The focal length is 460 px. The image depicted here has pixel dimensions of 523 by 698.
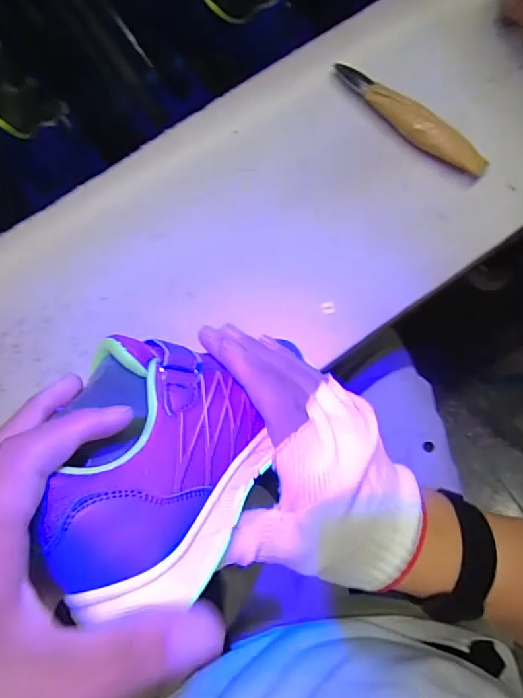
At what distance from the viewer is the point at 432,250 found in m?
0.41

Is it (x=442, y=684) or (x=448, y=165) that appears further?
(x=448, y=165)

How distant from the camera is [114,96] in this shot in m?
0.51

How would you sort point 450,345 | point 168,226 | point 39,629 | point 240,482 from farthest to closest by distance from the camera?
point 450,345
point 168,226
point 240,482
point 39,629

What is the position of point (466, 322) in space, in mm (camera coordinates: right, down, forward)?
(509, -66, 1152)

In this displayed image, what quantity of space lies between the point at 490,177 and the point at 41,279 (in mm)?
412

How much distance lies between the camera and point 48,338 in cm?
39.4

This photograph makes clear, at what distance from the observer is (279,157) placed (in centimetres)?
42.9

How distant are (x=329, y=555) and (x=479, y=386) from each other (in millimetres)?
1034

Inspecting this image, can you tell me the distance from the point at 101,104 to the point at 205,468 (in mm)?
456

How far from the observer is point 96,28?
0.48m

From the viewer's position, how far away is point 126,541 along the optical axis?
0.657 feet

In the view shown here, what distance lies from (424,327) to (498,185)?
2.624 feet

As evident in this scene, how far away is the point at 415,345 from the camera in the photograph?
1.20 m

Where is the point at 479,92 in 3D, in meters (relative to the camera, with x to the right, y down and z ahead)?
(0.212, -0.250, 0.453)

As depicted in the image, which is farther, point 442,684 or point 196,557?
point 442,684

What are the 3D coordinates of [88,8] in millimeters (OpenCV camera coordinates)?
(-176, -345, 471)

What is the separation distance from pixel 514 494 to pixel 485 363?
31.1cm

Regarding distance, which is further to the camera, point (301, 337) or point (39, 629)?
point (301, 337)

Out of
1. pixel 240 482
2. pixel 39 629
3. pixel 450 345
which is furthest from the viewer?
pixel 450 345

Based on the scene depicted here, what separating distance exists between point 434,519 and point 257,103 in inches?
15.26

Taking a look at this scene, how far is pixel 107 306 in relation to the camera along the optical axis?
0.40 meters

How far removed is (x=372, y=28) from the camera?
46.1cm
